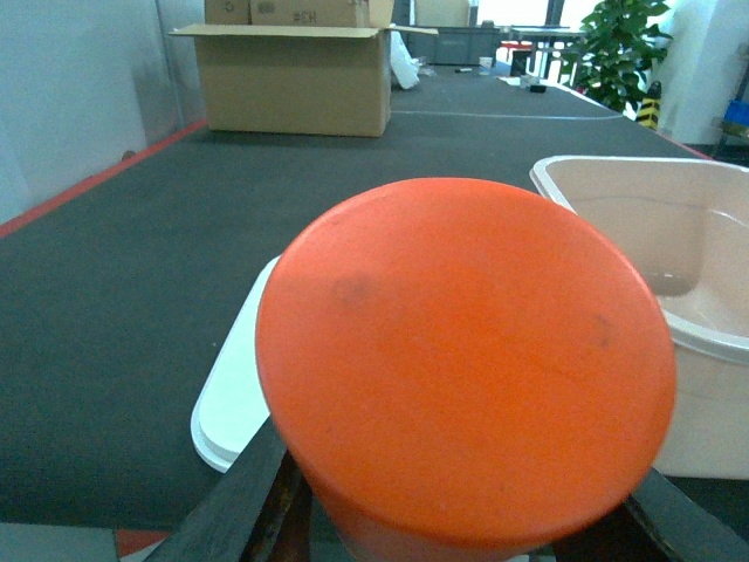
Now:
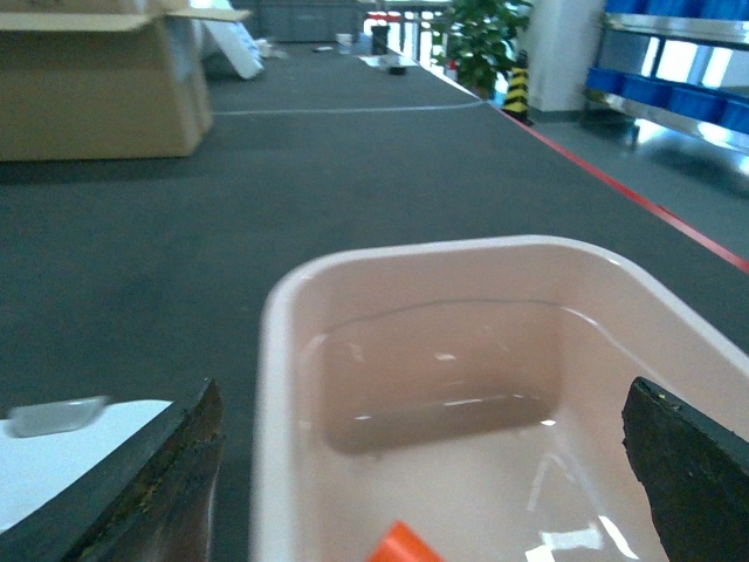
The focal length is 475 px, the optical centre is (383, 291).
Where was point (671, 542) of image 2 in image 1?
on the gripper
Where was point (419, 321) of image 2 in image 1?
[606, 209]
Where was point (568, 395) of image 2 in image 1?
[705, 273]
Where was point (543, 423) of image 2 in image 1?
[683, 295]
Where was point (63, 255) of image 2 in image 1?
[316, 186]
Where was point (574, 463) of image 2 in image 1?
[706, 315]
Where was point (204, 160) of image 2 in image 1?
[393, 141]
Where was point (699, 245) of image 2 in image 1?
out of view
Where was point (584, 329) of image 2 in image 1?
[723, 222]
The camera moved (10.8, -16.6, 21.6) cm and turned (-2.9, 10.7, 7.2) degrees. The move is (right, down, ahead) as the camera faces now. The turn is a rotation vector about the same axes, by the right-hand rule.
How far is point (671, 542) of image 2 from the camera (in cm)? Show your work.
Same point in image 1: it moves with the camera, so can't triangulate
Depth by eye ≈ 8.6 cm
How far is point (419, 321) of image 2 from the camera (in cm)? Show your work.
Same point in image 1: (606, 209)
Lens distortion: small
With the camera's turn undone = (606, 209) rotated by (2.9, -10.7, -7.2) degrees = (495, 169)
Shift in y = 169 - 321 = -152 px
Pixels from centre = 169 - 291 = -122 px
Depth = (focal length × move down - pixels from centre × move ahead) / shift = (475 × (-16.6) - (-122) × 21.6) / (-152) = (-7885 - (-2635.2)) / (-152) = -5249.8 / (-152) = 34.5 cm
